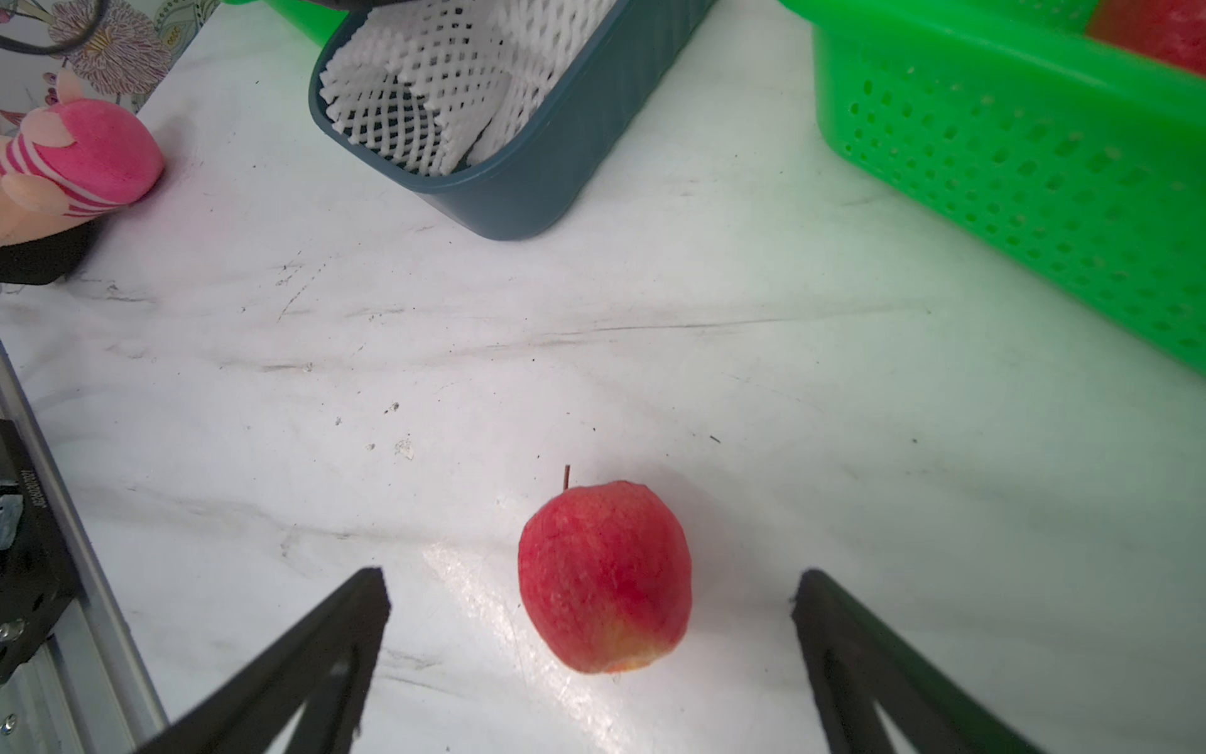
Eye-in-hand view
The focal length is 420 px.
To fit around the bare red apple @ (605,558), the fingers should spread 5.5 cm.
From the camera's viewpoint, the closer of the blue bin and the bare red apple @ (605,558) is the bare red apple.
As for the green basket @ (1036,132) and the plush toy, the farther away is the plush toy.
